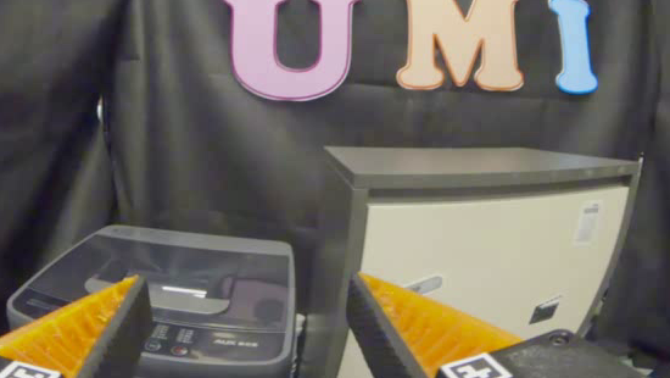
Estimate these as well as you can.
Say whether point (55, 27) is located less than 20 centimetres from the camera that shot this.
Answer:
No.
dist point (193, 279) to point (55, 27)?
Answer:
54.5 centimetres.
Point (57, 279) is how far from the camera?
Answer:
46.7 centimetres.
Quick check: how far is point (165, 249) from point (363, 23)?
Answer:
60.9 centimetres.
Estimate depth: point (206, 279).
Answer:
56.5 centimetres.
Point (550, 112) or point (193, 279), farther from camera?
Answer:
Point (550, 112).
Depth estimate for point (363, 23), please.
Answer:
71.9 centimetres.
